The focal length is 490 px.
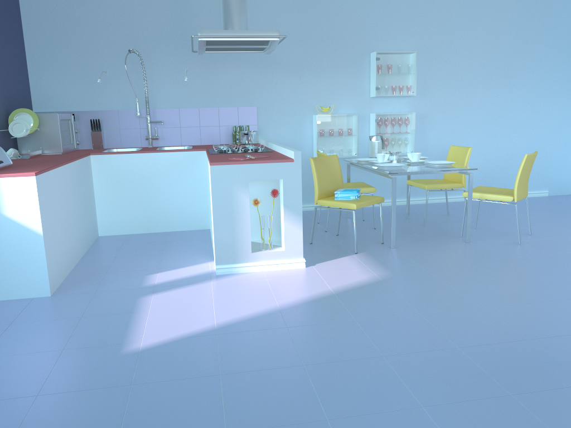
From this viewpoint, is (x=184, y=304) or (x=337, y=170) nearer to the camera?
(x=184, y=304)

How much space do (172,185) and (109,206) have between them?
587 mm

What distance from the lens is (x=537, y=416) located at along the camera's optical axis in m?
1.71

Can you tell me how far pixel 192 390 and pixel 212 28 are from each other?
12.8 ft

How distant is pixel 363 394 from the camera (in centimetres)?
187

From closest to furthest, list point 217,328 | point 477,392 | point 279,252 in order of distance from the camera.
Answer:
1. point 477,392
2. point 217,328
3. point 279,252

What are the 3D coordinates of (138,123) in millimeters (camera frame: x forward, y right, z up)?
(4911, -1465, 900)

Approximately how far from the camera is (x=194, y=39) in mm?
4863

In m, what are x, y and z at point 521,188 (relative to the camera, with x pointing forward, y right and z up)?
(3.85, 1.84, 0.20)

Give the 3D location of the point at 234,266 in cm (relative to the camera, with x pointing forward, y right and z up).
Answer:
(332, -34, -35)

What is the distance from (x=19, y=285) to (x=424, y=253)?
8.91ft

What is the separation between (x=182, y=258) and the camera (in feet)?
12.2

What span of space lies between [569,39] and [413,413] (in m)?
5.39

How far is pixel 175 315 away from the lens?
265 cm

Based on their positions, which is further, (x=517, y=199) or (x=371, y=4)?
(x=371, y=4)

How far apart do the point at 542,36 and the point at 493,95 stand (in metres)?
0.84

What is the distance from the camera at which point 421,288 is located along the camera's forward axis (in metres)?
2.95

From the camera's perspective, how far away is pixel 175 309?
2.75m

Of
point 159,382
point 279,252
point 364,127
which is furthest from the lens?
point 364,127

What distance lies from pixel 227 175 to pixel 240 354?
1338 mm

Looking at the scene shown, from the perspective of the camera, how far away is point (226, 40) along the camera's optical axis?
3600 mm

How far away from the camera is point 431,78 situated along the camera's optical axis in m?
5.36
